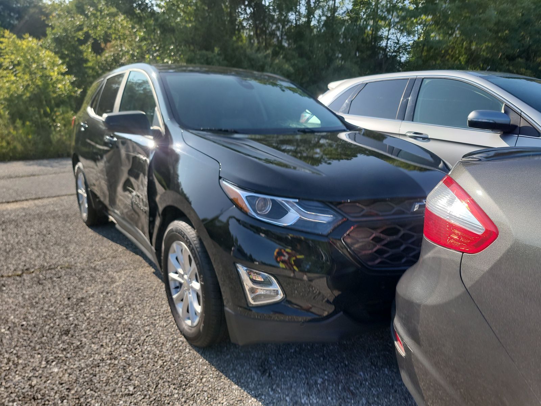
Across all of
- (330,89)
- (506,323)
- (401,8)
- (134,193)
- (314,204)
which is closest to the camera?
(506,323)

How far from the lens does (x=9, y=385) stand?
213 centimetres

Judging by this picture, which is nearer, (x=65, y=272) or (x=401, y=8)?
(x=65, y=272)

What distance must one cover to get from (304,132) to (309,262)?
4.47ft

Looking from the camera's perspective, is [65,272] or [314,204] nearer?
[314,204]

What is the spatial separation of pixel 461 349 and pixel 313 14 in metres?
15.9

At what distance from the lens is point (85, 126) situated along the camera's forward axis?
4.30 m

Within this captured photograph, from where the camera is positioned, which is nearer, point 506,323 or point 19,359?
point 506,323

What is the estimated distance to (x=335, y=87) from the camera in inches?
215

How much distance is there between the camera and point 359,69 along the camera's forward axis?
51.3ft

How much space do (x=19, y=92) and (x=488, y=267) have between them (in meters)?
13.6

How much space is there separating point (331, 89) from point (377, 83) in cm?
88

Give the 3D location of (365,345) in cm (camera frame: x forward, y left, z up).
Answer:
(247, -54, -81)

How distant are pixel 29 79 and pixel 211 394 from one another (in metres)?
12.9

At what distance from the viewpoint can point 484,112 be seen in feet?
10.4

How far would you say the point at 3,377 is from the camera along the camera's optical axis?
2197mm

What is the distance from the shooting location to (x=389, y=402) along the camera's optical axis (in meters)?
2.03

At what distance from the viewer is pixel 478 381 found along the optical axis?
1234 mm

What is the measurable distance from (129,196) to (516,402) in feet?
8.59

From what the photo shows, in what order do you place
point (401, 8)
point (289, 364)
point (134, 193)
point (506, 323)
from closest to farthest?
1. point (506, 323)
2. point (289, 364)
3. point (134, 193)
4. point (401, 8)

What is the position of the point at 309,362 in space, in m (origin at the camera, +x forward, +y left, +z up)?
(2.32, -0.21, -0.85)

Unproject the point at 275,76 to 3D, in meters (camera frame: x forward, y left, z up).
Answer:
(4.02, -0.05, 1.16)

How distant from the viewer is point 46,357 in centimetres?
236
